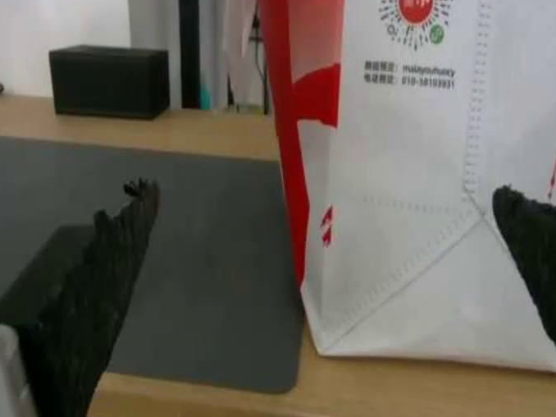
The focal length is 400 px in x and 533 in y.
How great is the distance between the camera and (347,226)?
276 millimetres

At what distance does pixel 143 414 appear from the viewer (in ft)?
0.958

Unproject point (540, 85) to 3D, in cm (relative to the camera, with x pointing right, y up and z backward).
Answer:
(16.2, 5.7, -23.9)

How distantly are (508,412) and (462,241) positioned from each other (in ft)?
0.319

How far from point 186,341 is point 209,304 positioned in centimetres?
4.3

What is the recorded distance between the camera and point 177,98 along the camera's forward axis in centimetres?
108.9

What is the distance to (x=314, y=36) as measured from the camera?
26.5 centimetres

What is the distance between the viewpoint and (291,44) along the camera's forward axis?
0.924 ft

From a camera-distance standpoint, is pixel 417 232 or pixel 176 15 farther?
pixel 176 15

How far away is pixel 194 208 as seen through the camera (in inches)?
20.10

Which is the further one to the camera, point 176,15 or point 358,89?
point 176,15

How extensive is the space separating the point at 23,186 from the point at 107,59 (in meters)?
0.307

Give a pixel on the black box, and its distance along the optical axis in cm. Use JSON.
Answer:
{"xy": [109, 82], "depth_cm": 79.0}

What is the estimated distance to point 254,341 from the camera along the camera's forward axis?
32.2 cm

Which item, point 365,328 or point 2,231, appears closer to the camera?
point 365,328

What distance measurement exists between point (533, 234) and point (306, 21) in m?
0.201

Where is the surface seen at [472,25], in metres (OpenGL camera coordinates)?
(0.119, 0.084, -0.238)

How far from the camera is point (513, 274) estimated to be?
0.883 ft
